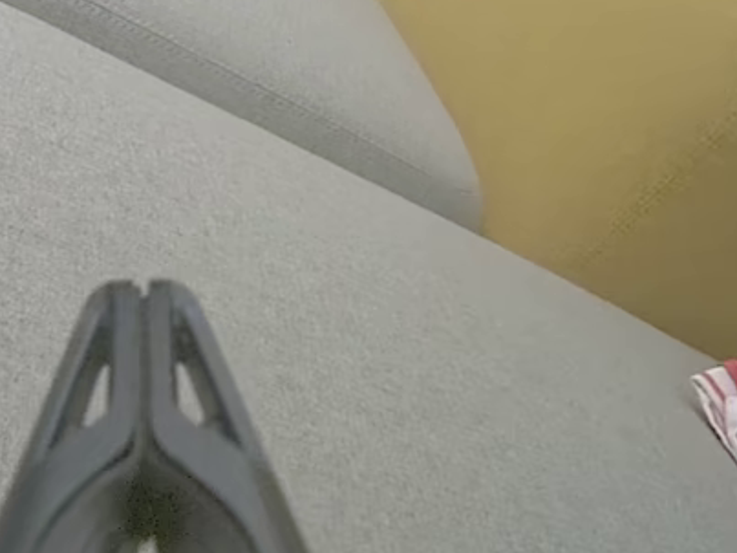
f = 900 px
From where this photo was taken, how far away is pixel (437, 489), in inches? 12.9 in
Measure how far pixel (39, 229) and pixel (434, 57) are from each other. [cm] 82.9 cm
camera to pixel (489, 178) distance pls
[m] 0.909 m
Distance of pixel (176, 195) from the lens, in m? 0.359 m
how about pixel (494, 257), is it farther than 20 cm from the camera yes
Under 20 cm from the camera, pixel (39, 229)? no
